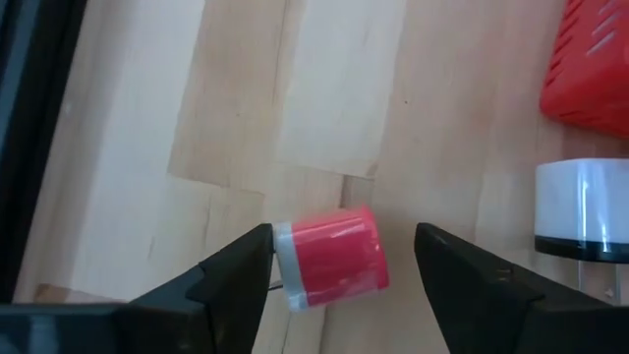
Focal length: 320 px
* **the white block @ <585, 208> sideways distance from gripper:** Right by 7.8 centimeters
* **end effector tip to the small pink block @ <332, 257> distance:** 1.2 centimeters
